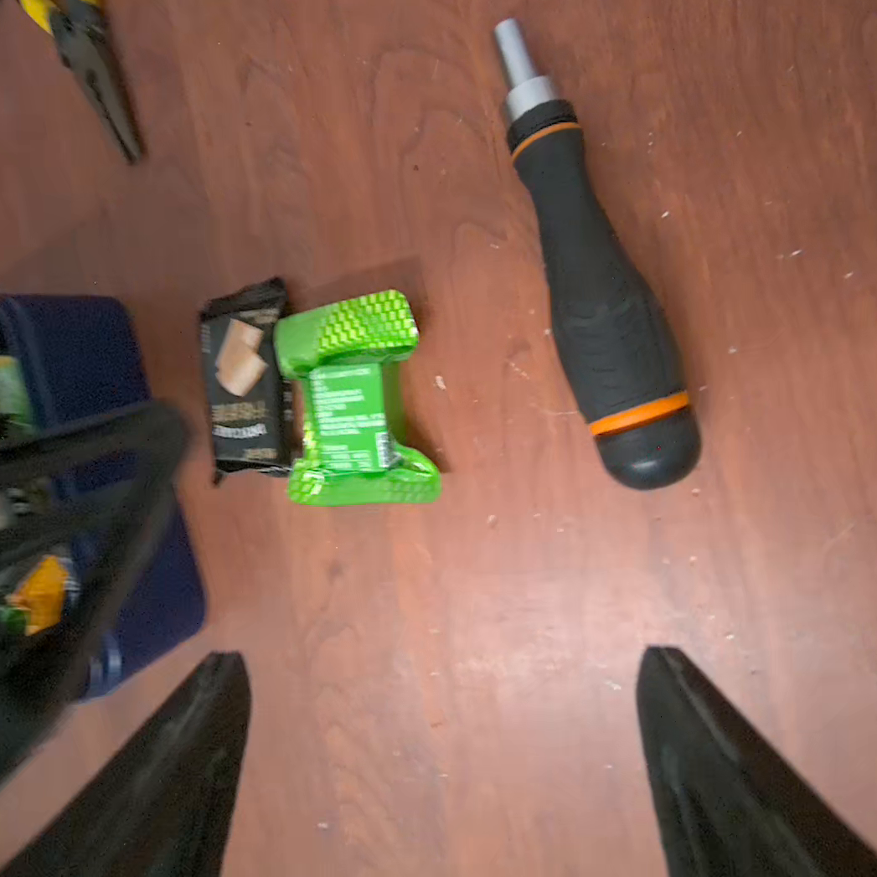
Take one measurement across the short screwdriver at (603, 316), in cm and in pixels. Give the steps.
Actual size: about 14.4 cm
Edge pixels: (504, 72), (670, 482)
Apparent size = sqrt((670 - 504)^2 + (482 - 72)^2) = 442 px
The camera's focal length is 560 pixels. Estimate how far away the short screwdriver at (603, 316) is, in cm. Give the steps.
Distance = focal length * actual size / apparent size = 560 * 14.4 / 442 = 18.2 cm
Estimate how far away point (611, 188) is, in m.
0.199
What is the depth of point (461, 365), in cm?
22.8
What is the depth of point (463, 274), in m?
0.225
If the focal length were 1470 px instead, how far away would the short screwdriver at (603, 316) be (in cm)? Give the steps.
Distance = focal length * actual size / apparent size = 1470 * 14.4 / 442 = 47.9 cm
